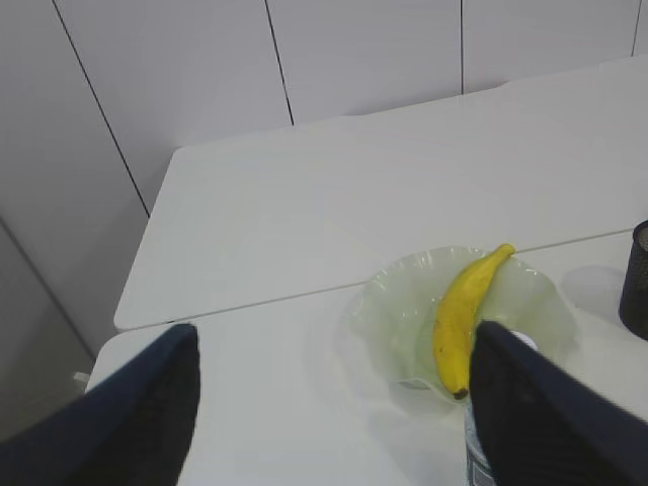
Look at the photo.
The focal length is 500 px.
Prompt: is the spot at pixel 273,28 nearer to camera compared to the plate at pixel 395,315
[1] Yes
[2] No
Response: 2

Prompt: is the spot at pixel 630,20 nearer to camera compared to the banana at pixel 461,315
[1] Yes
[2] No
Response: 2

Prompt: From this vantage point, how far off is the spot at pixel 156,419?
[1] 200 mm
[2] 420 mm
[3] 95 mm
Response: 3

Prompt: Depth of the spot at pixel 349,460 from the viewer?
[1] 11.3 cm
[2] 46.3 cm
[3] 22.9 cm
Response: 2

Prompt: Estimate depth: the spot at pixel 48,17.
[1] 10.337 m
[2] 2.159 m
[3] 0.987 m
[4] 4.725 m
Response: 3

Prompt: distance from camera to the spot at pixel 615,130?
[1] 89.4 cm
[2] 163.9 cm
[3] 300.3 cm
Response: 1

